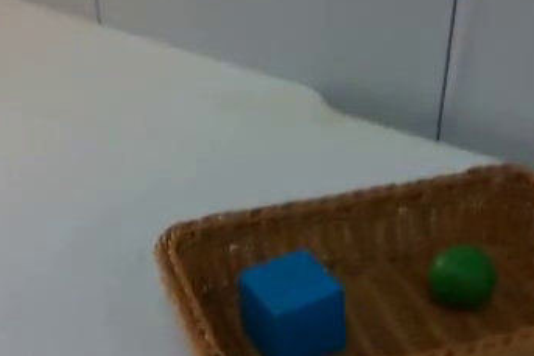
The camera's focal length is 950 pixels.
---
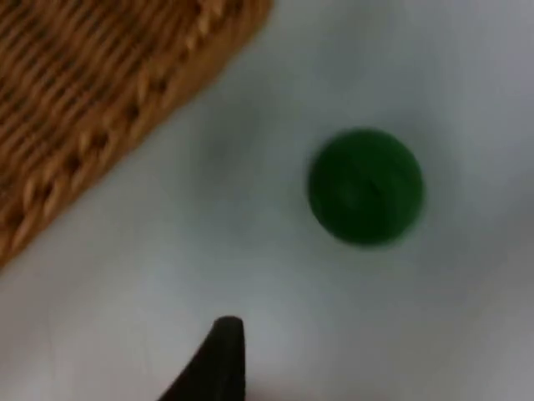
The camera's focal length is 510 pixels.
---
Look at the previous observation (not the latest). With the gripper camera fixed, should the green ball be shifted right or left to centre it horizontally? Left.
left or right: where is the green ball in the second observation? Right.
